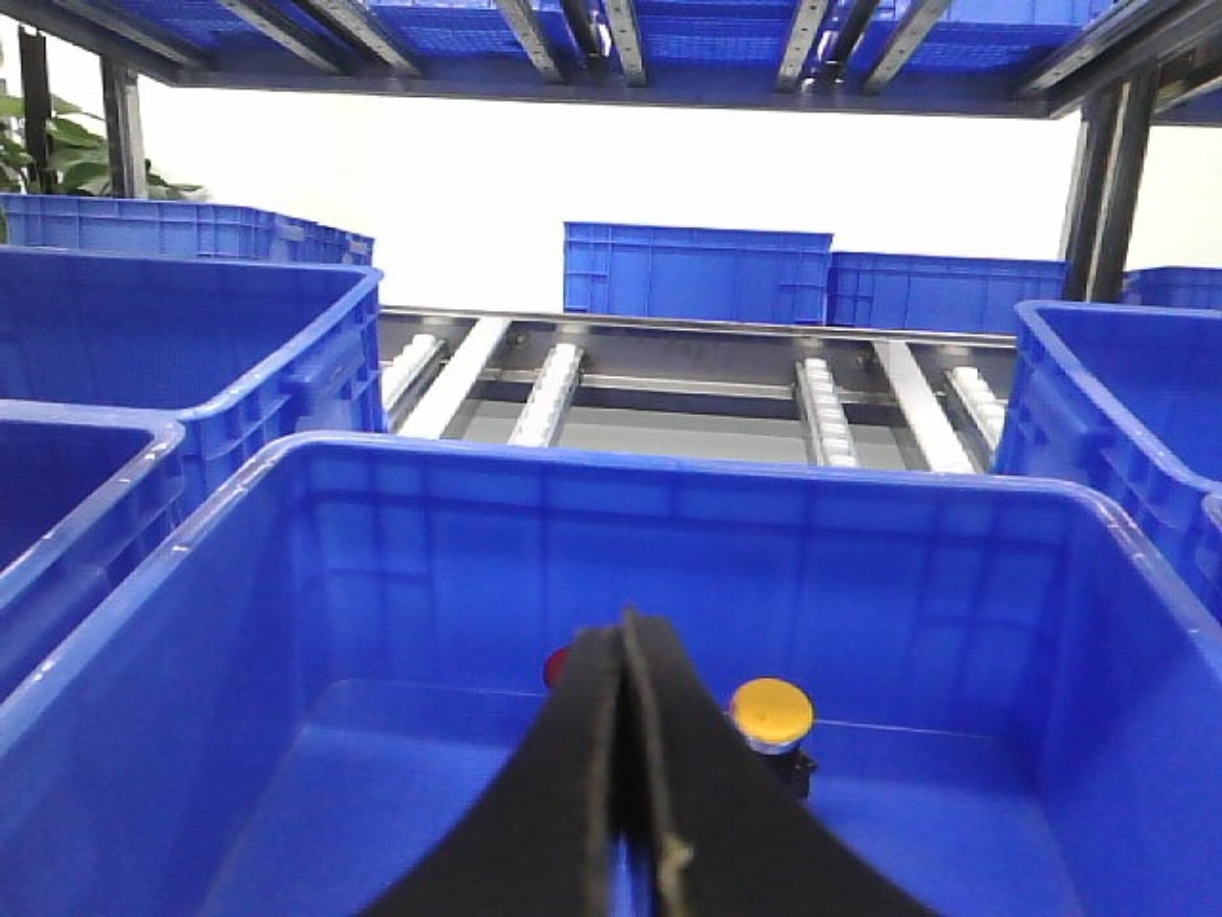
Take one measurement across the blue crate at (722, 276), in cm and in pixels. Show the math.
Real span ≈ 38.1 cm
Edge pixels: (566, 268), (825, 279)
Apparent span = √((825 - 566)² + (279 - 268)²) = 259 px
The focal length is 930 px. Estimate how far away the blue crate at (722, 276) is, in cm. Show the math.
Distance from the camera = focal length × real span / apparent span = 930 × 38.1 / 259 = 136.8 cm
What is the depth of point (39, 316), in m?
0.81
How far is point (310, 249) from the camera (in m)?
1.64
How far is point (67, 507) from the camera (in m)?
0.52
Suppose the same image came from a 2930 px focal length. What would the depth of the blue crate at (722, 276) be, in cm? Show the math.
Distance from the camera = focal length × real span / apparent span = 2930 × 38.1 / 259 = 431.0 cm
